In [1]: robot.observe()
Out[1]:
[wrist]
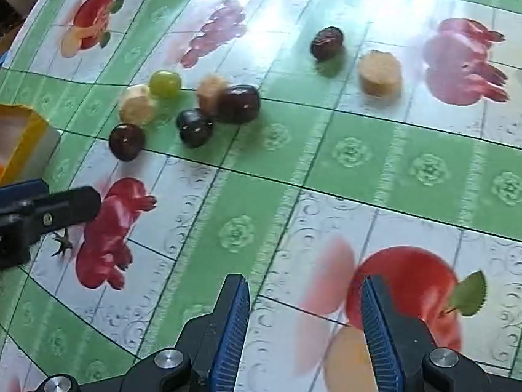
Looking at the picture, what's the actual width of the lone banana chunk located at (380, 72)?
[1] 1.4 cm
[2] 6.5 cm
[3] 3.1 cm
3
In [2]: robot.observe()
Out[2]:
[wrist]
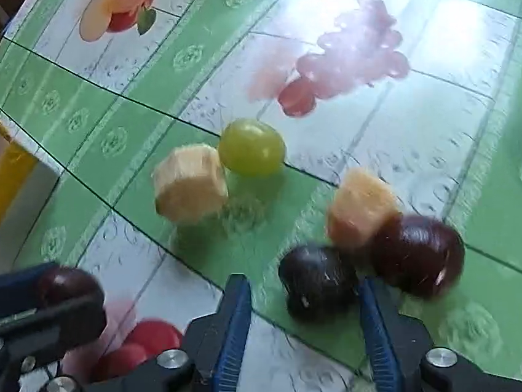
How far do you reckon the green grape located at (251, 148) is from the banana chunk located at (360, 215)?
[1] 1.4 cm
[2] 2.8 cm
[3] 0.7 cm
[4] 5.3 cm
4
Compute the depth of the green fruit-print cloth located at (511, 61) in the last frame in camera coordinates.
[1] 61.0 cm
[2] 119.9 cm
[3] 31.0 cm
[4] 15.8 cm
4
